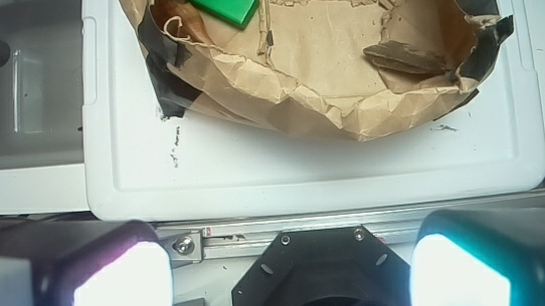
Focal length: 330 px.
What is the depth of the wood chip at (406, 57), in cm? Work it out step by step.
Real size ≈ 2.4 cm
Endpoints: (402, 72), (410, 44)
Size in pixels = √((410 - 402)² + (72 - 44)²) = 29 px
Distance from the camera = focal length × real size / size in pixels = 330 × 2.4 / 29 = 27.3 cm
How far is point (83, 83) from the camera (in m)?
0.312
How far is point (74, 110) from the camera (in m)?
0.323
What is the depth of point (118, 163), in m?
0.305
